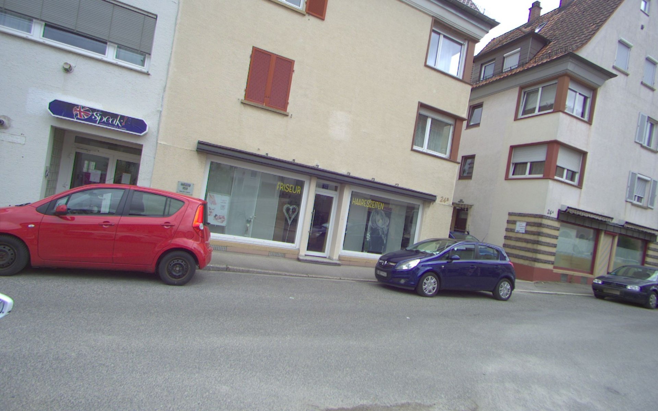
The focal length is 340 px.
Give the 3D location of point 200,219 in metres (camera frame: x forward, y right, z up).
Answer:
(6.11, -2.34, -0.08)

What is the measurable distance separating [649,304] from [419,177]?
893 centimetres

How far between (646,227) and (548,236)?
734 centimetres

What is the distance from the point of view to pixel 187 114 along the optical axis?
9013 mm

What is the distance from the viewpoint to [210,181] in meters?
9.68

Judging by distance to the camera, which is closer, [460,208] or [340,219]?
[340,219]

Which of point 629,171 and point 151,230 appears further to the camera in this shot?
point 629,171

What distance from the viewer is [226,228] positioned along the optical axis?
9.88 meters

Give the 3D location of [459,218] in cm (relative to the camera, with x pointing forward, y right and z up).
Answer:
(1982, 753, -22)

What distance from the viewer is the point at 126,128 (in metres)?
8.35

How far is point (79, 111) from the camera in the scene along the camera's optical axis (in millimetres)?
7960

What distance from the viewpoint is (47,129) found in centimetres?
790

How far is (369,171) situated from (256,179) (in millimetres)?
3720

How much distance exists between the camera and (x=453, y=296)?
28.8ft

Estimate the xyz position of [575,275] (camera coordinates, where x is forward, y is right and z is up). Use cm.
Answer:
(1588, 1149, -273)

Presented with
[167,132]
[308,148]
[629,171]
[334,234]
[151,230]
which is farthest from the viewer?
[629,171]

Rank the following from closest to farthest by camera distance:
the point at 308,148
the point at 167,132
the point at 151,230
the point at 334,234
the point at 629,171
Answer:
the point at 151,230
the point at 167,132
the point at 308,148
the point at 334,234
the point at 629,171

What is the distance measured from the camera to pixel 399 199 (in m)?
11.9

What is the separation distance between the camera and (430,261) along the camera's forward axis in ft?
26.5

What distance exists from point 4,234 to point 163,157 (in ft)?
14.3

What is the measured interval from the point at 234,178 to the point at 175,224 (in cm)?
436

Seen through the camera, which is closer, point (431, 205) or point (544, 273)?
point (431, 205)

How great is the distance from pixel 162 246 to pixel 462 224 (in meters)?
17.3
